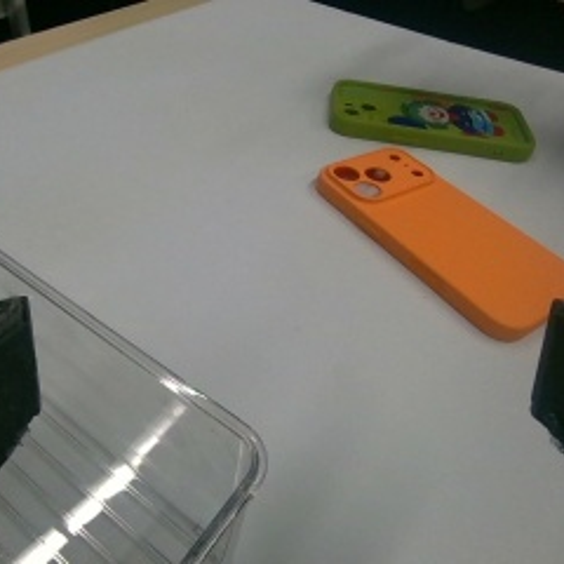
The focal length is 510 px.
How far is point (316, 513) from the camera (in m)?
0.183
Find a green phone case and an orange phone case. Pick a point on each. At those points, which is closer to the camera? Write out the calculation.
Green phone case: at (393, 113), depth ≈ 38.6 cm
Orange phone case: at (487, 266), depth ≈ 26.9 cm
Depths: 26.9 < 38.6
Answer: orange phone case
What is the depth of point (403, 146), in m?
0.374
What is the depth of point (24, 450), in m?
0.188
